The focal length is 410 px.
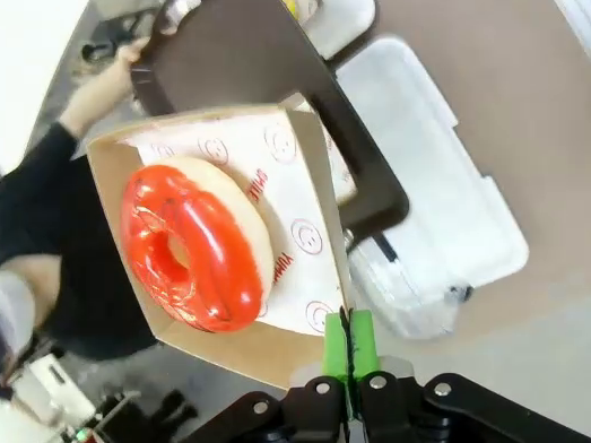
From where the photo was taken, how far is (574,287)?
630 mm

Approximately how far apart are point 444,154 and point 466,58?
158mm

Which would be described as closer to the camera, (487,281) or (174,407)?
(487,281)

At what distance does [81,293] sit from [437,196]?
63.8 cm

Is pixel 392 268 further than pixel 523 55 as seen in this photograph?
Yes

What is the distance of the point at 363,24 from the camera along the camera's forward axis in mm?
586

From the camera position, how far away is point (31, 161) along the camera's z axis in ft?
2.11

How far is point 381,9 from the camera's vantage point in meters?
0.57

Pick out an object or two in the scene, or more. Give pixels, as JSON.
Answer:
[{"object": "brown paper tray", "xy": [296, 329]}, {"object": "table", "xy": [539, 109]}, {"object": "red-glazed donut", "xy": [194, 248]}]

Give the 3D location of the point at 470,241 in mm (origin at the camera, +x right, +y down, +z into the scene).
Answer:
(302, 34, 663)

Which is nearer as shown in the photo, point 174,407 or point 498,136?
point 498,136

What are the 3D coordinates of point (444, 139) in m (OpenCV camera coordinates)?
(0.237, -0.130, 0.615)

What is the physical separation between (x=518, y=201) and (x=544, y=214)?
54 mm

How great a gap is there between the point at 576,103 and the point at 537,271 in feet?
1.01

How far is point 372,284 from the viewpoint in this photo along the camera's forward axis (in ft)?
2.44

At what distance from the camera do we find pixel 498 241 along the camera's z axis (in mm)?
644

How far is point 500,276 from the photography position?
2.201 feet

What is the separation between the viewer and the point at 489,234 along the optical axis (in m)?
0.65
